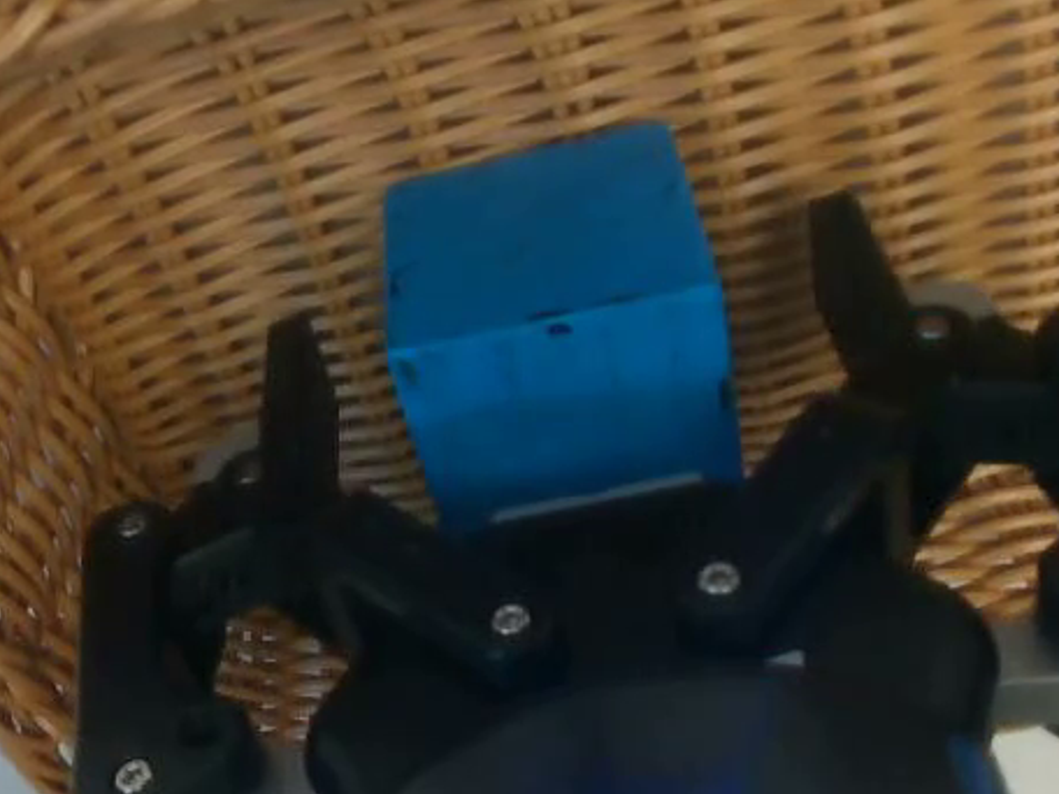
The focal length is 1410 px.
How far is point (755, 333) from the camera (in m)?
0.268
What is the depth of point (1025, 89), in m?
0.236
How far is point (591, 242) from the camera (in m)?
0.212
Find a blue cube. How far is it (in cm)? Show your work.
Pixel: (560, 361)
Endpoints: (391, 358), (720, 294)
Span in the image = sqrt((720 - 391)**2 + (358 - 294)**2) = 335 px
True span ~ 4.7 cm
Distance = focal length * true span / span in the image = 1410 * 4.7 / 335 = 19.8 cm
